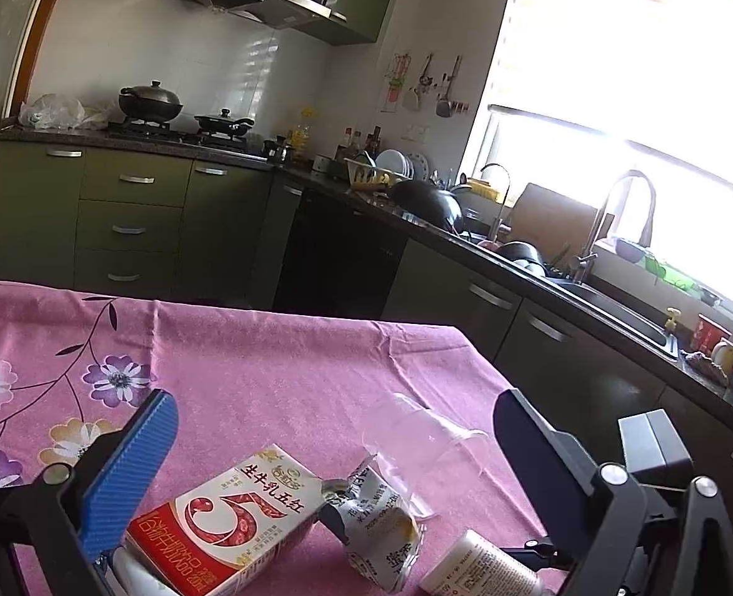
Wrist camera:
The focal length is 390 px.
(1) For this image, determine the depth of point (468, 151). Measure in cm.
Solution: 158.7 cm.
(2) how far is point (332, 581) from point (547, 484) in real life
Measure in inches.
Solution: 6.6 in.
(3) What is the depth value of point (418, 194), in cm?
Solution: 121.7 cm.
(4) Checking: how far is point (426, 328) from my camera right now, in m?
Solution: 0.513 m.
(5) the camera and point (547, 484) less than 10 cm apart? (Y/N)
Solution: Y.
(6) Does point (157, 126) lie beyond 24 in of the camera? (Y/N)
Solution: Y.
